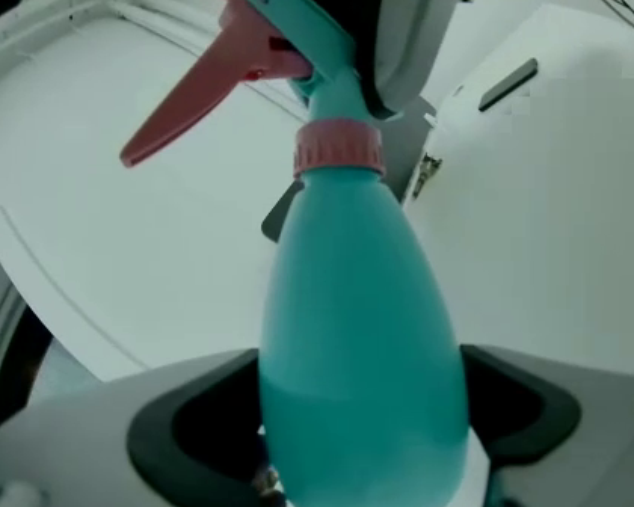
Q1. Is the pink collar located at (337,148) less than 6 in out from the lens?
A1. yes

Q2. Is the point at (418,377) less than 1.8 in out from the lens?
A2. no

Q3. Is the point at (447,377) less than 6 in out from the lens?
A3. yes

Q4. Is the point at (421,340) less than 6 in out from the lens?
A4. yes

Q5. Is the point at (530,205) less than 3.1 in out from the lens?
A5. no

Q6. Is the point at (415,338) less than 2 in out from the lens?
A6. no

